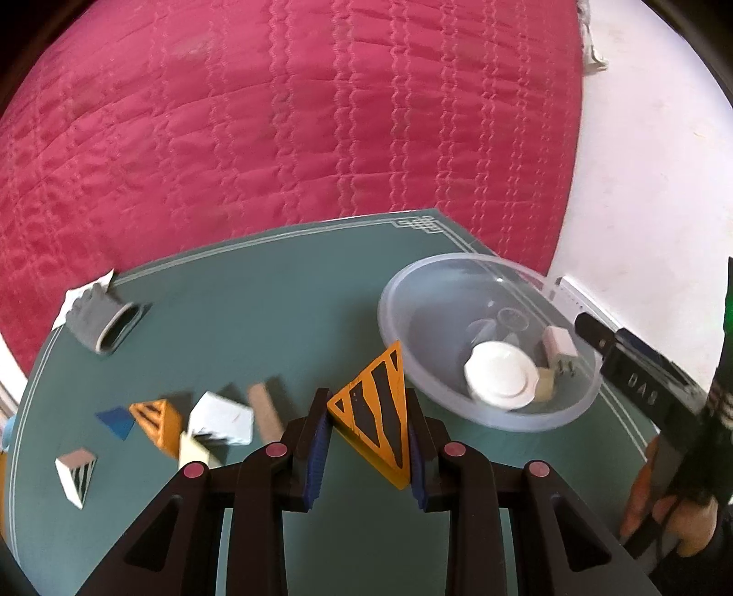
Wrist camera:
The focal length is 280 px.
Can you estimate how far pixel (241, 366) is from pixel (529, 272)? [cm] 32.7
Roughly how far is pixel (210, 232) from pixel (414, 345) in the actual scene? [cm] 38.5
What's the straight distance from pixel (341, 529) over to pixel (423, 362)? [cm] 14.7
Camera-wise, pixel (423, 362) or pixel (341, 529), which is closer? pixel (341, 529)
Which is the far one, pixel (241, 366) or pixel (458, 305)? pixel (458, 305)
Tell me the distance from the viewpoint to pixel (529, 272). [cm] 29.3
